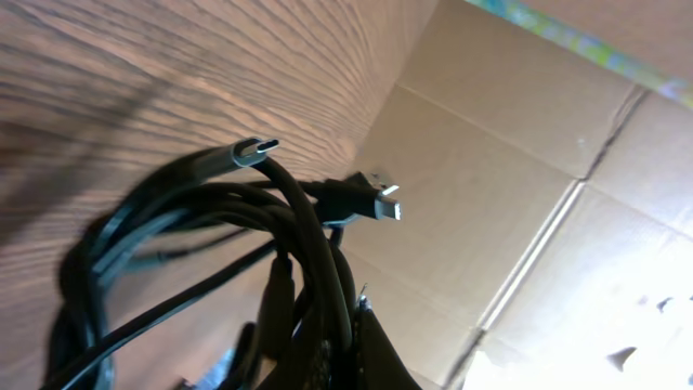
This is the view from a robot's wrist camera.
1. Is the point at x=300, y=64 in excess of 40 centimeters from the lens?
Nope
2. what is distance of the point at x=157, y=327 to the camera
(Unit: centimetres)
Approx. 30.2 centimeters
3. Does the point at x=482, y=35 or the point at x=157, y=184 sit farther from the camera?
The point at x=482, y=35
4. The point at x=389, y=250 farther than the point at x=322, y=128 by? (Unit: centimetres)
Approx. 36.5 centimeters
5. What's the camera depth reading for the point at x=364, y=365? (Unit: centimetres)
Approx. 6.2 centimeters
6. Q: distance between the point at x=322, y=128 and the point at x=364, y=365? (Unit: centimetres)
Approx. 39.5 centimeters
